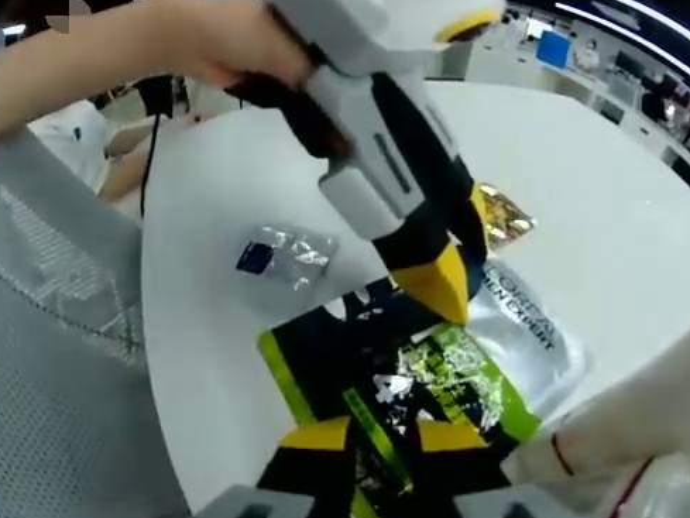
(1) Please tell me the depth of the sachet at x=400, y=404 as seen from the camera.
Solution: about 11.9 cm
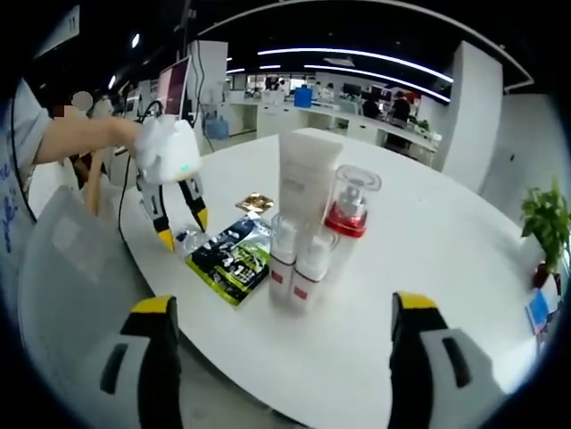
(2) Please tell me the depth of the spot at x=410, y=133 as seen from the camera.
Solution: about 233.3 cm
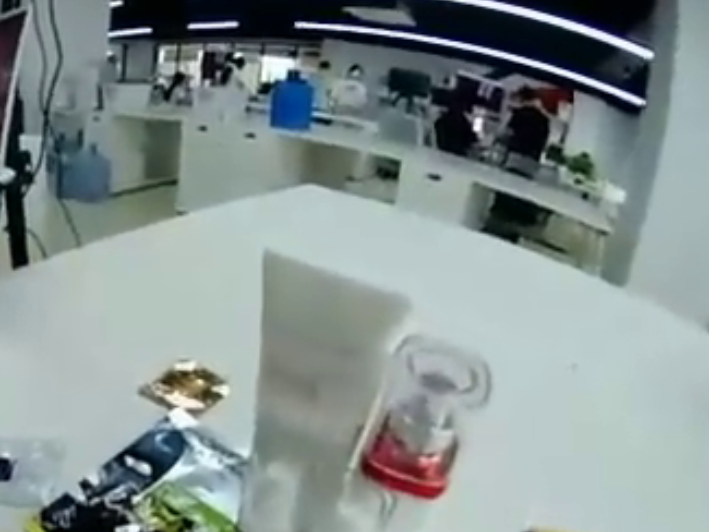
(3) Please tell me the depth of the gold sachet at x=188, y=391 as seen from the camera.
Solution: about 35.9 cm
